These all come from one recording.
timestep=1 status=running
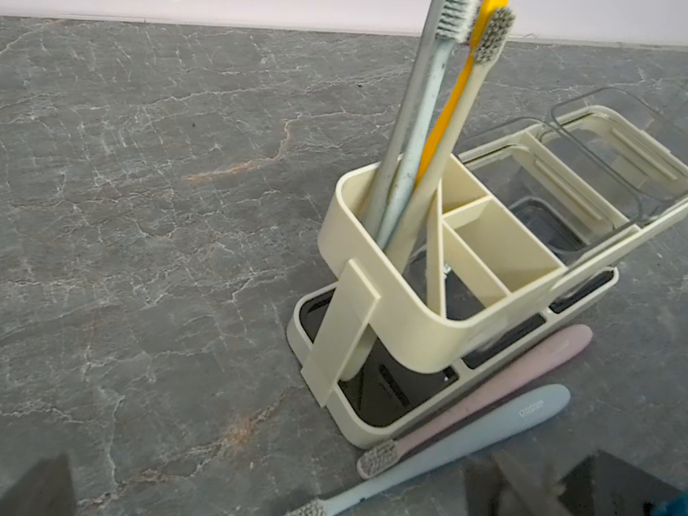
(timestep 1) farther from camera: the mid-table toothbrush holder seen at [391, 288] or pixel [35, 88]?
Pixel [35, 88].
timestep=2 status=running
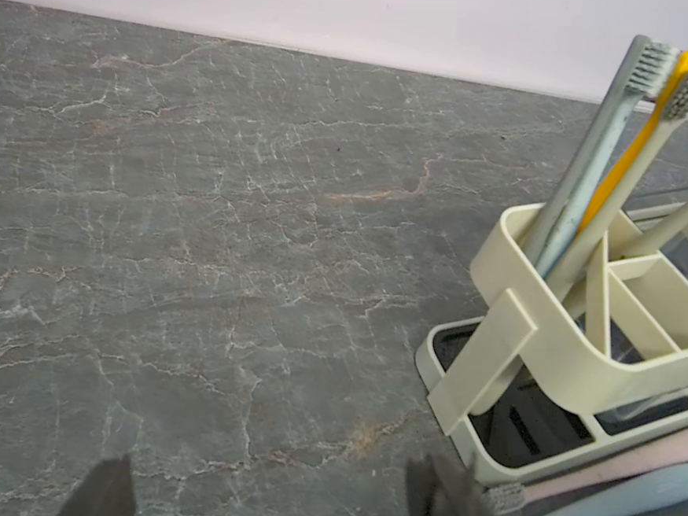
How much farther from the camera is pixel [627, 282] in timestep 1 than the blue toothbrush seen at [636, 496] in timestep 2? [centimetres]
10.5 centimeters.
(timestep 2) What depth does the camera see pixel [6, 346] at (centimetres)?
26.7 centimeters.
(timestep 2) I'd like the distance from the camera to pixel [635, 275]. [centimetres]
27.4 centimeters.
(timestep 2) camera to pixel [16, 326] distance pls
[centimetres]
27.5 centimeters.
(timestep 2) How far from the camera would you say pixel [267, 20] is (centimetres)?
52.7 centimeters.
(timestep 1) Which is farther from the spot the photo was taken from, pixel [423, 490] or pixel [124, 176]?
Pixel [124, 176].
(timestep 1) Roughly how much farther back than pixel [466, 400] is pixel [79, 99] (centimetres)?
5.5 centimeters.
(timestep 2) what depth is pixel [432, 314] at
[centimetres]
36.1 centimeters.
